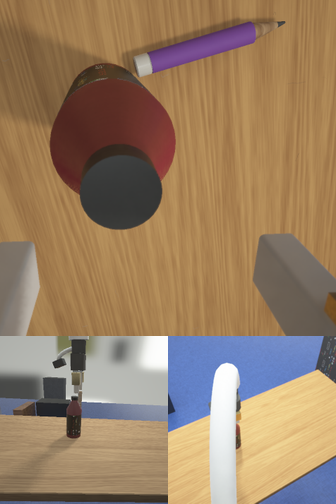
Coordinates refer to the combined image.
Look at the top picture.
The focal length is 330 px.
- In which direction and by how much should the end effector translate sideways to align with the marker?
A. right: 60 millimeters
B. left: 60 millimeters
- A.
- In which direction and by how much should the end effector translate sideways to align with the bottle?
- Left: 10 millimeters
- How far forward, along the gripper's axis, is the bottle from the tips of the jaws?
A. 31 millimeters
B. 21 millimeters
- B.
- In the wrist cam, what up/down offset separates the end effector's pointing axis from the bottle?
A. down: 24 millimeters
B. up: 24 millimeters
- B.
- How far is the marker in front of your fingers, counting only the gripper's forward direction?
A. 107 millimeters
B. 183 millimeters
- B.
